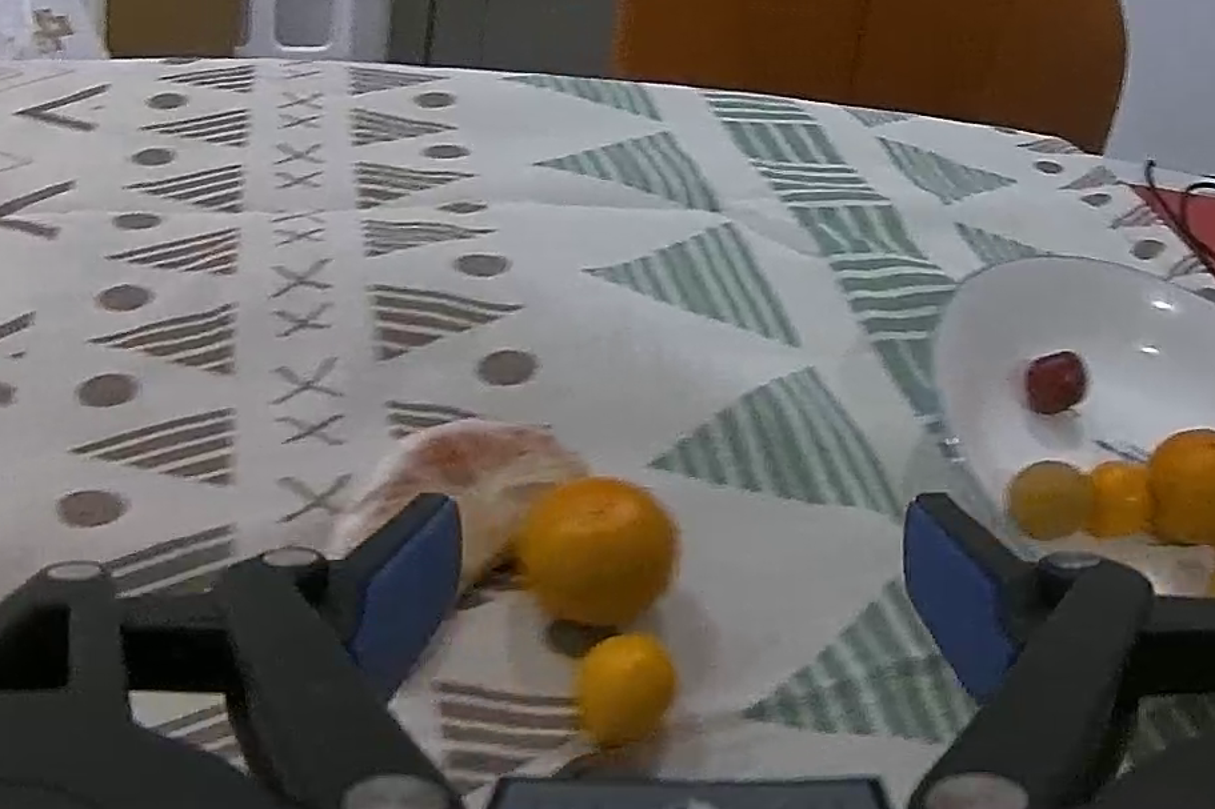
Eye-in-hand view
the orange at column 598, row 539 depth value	229 millimeters
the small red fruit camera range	336 millimeters
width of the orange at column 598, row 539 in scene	39 millimeters
